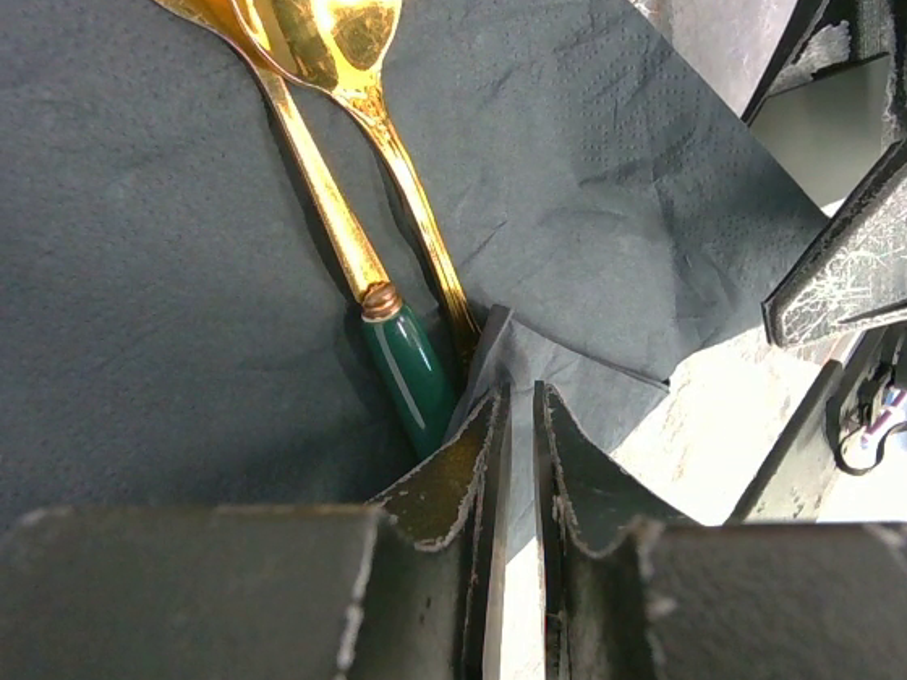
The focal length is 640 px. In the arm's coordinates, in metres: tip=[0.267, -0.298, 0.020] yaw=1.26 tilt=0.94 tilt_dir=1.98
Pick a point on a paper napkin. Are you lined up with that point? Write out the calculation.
Paper napkin: at (148, 255)
Where the gripper would land if lowered straight down: (497, 391)
Gap right in the picture ≈ -0.068 m
Gap up in the picture ≈ 0.043 m
Picture right, in the arm's axes = (cos(yaw), sin(yaw)) = (cos(1.26), sin(1.26)) = (0.306, 0.952)
Picture up, in the arm's axes = (-sin(yaw), cos(yaw)) = (-0.952, 0.306)
Move = gap right × picture right + gap up × picture up = -0.068 × (0.306, 0.952) + 0.043 × (-0.952, 0.306) = (-0.062, -0.052) m
Goal = tip + move = (0.267, -0.298) + (-0.062, -0.052) = (0.205, -0.350) m
Length of the move = √((-0.062)² + (-0.052)²) = 0.081 m
Lined up (within 0.02 m)? 0.081 ≥ 0.02, so no
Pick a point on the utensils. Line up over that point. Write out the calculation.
Utensils: at (332, 28)
Where the gripper would land if lowered straight down: (497, 391)
Gap right in the picture ≈ -0.038 m
Gap up in the picture ≈ 0.077 m
Picture right, in the arm's axes = (cos(yaw), sin(yaw)) = (cos(1.26), sin(1.26)) = (0.306, 0.952)
Picture up, in the arm's axes = (-sin(yaw), cos(yaw)) = (-0.952, 0.306)
Move = gap right × picture right + gap up × picture up = -0.038 × (0.306, 0.952) + 0.077 × (-0.952, 0.306) = (-0.085, -0.013) m
Goal = tip + move = (0.267, -0.298) + (-0.085, -0.013) = (0.182, -0.311) m
Length of the move = √((-0.085)² + (-0.013)²) = 0.086 m
Lined up already (within 0.02 m)? 0.086 ≥ 0.02, so no
